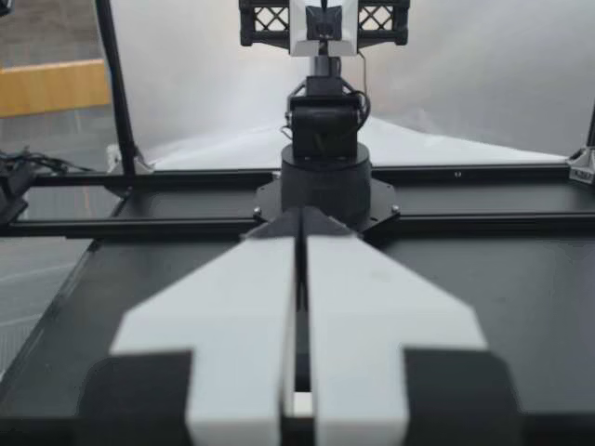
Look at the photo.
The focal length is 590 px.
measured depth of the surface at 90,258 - 76.6 cm
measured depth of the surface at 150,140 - 111.8 cm
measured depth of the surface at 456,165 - 97.6 cm
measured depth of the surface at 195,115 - 113.9 cm
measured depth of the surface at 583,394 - 53.2 cm
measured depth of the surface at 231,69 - 112.9 cm
